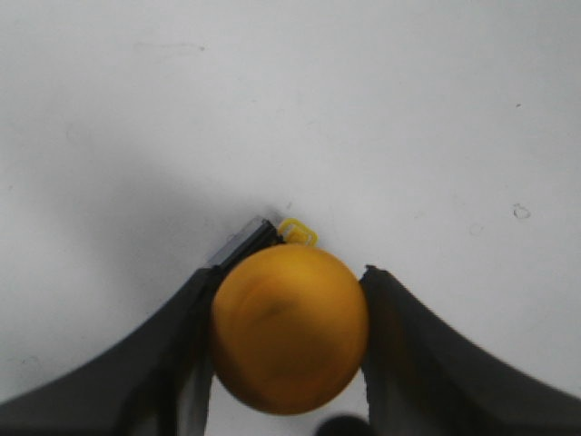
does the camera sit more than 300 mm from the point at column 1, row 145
no
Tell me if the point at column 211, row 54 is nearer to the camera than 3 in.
no
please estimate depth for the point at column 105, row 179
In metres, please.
0.162
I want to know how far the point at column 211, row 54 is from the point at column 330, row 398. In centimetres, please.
12.7
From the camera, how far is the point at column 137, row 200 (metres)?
0.165
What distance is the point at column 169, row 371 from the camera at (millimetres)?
78
